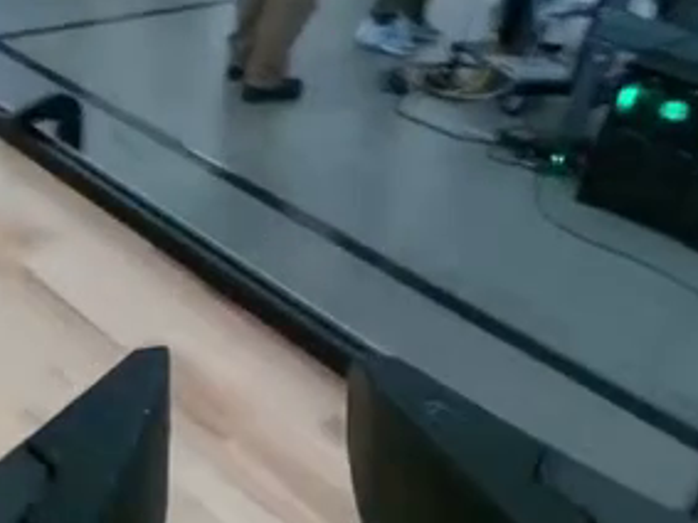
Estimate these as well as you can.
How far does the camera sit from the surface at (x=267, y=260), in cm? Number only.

229.9

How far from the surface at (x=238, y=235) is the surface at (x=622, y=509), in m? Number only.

2.346

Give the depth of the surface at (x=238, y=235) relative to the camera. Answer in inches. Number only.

94.0

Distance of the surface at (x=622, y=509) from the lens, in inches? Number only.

2.8

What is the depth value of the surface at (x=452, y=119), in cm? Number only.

348.6

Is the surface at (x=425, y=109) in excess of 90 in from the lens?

Yes.

